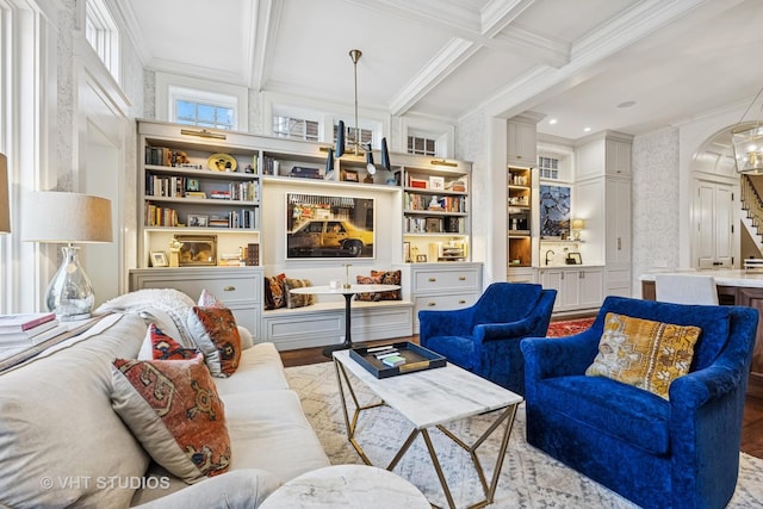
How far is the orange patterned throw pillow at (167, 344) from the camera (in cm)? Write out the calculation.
Edges: (149, 328), (196, 356)
Actual span ≈ 22.6 cm
Span in pixels = √((196 - 149)² + (356 - 328)²) = 55 px
Focal length ≈ 350 px
Depth = focal length × actual span / span in pixels = 350 × 22.6 / 55 = 143.8 cm
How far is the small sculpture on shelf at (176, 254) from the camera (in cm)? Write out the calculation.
Edges: (177, 238), (173, 267)
Actual span ≈ 31.9 cm
Span in pixels = √((177 - 173)² + (267 - 238)²) = 29 px
Depth = focal length × actual span / span in pixels = 350 × 31.9 / 29 = 385.0 cm
